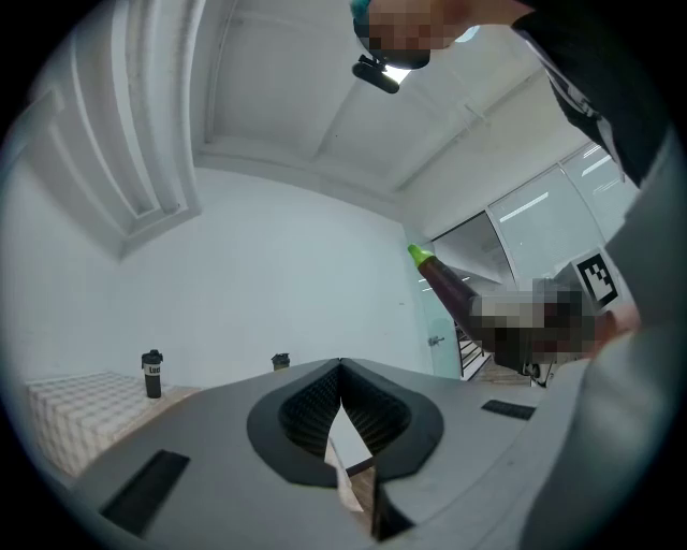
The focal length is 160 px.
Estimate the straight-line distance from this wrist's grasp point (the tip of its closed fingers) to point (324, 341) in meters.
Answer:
1.079

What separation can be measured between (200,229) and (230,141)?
4.409ft

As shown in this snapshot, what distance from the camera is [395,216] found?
98.05 inches

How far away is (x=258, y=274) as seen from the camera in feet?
3.341

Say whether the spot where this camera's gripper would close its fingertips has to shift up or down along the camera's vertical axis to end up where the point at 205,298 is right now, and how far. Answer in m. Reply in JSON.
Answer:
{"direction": "down", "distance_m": 0.090}

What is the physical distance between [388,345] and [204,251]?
1605 millimetres

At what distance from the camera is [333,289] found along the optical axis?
127.2cm

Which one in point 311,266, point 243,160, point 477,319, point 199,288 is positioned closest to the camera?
point 477,319

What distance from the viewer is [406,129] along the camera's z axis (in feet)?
5.529

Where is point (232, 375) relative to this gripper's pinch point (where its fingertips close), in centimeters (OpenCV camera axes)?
(-66.1, 53.2, 62.5)

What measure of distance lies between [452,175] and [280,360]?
10.347 feet

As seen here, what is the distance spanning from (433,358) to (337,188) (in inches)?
94.31

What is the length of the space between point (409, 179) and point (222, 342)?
11.311 ft

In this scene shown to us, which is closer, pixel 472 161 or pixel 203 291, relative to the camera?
pixel 203 291

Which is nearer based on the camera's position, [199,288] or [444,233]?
[199,288]

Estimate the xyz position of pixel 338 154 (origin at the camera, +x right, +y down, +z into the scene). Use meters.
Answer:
(-0.093, -1.738, 2.014)

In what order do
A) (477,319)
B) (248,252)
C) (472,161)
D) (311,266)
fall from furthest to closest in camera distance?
(472,161) → (311,266) → (248,252) → (477,319)

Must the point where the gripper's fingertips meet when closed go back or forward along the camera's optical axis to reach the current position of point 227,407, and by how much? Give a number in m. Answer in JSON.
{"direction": "back", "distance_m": 0.066}

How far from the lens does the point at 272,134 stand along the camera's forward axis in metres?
1.502

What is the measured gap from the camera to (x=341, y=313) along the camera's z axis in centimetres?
123.8

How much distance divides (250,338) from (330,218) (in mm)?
1216

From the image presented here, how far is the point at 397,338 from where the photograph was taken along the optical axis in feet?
4.692

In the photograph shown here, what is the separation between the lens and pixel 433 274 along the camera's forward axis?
17.4cm

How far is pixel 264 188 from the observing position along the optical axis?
1253mm

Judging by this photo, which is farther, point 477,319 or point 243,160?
point 243,160

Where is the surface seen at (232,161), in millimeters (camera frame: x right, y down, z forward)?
(-1190, -1195, 1295)

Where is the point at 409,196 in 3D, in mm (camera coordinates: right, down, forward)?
(1206, -1476, 2742)
